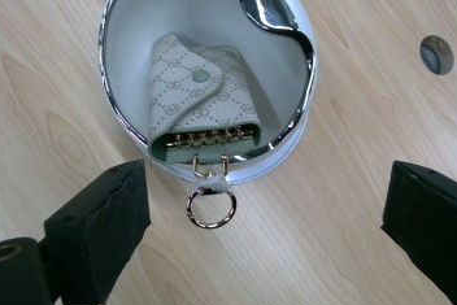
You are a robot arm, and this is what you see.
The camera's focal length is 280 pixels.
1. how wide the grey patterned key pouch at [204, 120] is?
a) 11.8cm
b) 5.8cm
b
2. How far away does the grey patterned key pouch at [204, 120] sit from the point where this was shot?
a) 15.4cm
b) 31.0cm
a
